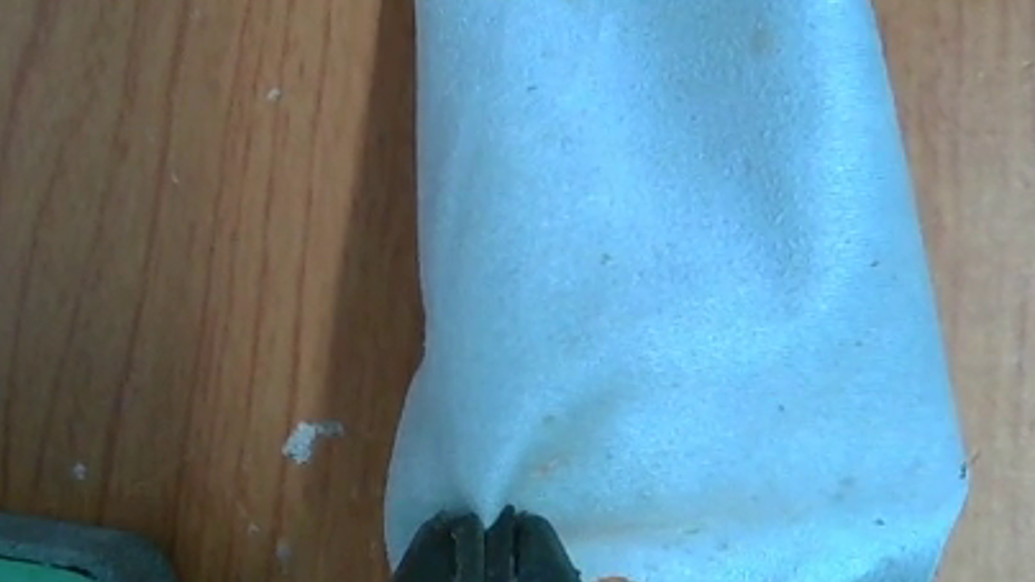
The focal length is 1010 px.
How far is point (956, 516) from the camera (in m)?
0.111
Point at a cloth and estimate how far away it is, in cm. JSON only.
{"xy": [685, 365], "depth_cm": 10.8}
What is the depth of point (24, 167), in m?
0.128
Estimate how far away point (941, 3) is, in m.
0.118
